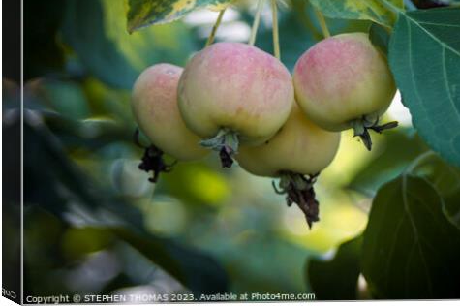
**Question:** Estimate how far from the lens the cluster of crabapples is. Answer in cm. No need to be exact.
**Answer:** ~32 centimetres

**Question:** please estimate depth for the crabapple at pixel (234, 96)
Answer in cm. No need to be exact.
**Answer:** ~32 centimetres

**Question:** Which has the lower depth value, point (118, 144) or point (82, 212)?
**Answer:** Point (82, 212)

